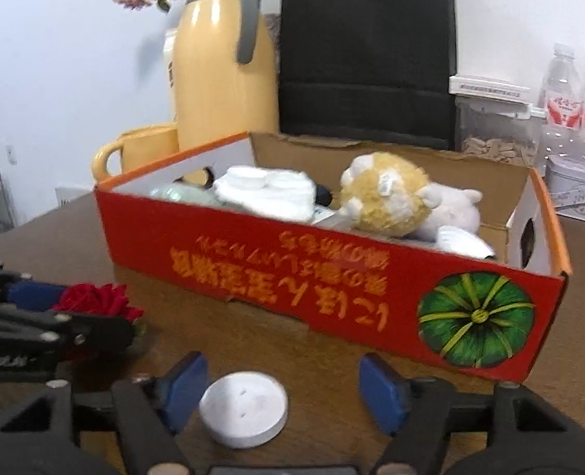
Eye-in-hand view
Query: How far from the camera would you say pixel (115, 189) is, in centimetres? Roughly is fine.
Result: 30
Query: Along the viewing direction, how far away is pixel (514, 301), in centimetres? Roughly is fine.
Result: 16
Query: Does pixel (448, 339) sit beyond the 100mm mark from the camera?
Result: Yes
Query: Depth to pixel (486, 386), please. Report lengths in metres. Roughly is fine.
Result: 0.18
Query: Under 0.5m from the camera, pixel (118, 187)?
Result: Yes
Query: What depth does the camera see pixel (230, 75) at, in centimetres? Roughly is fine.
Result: 44
